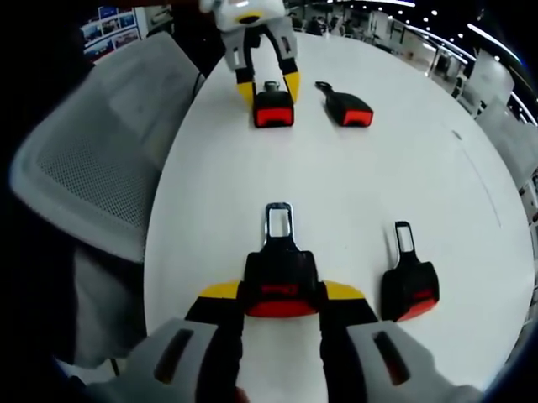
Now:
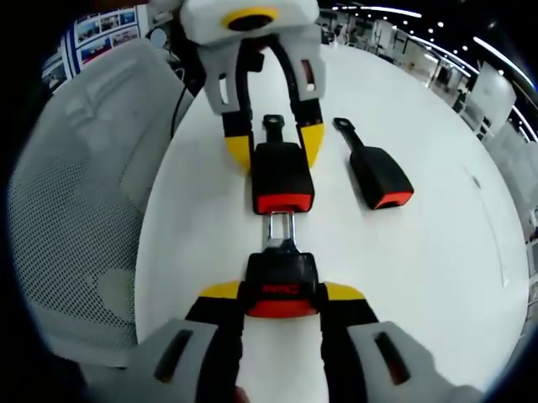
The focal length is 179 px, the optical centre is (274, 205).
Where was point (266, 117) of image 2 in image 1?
[266, 82]
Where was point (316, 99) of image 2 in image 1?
[292, 58]
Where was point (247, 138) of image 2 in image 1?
[251, 84]
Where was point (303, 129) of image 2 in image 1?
[286, 76]
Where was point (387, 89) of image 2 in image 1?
[371, 67]
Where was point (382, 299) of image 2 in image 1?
[357, 179]
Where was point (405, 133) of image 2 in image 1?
[380, 93]
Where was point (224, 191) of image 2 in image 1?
[235, 119]
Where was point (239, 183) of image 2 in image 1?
[245, 115]
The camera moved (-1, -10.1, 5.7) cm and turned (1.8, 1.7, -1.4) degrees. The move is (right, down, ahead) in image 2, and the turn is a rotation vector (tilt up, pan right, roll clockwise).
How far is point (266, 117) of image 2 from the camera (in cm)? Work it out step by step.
Same point in image 1: (266, 82)
Lens distortion: too large to triangulate
Depth: about 22.5 cm
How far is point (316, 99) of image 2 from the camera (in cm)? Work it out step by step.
Same point in image 1: (292, 58)
Lens distortion: too large to triangulate
Depth: about 11.9 cm
